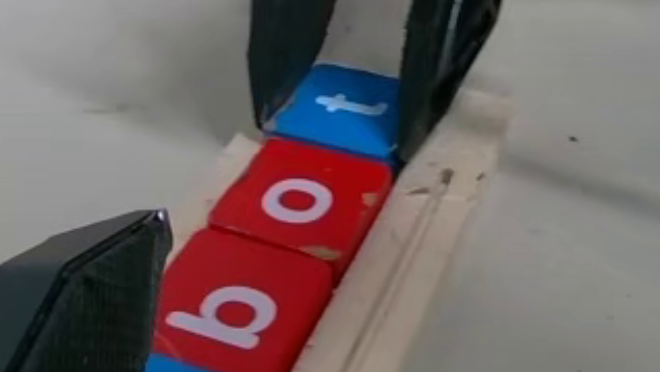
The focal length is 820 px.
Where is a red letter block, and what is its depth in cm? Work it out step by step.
Location: (306, 198)
Edge pixels: (246, 172), (371, 224)
Apparent size = √((371 − 246)² + (224 − 172)²) = 135 px
Real size ≈ 3.0 cm
Distance = focal length × real size ÷ apparent size = 820 × 3.0 ÷ 135 = 18.2 cm
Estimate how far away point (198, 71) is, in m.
0.223
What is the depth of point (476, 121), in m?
0.203
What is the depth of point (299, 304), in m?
0.151
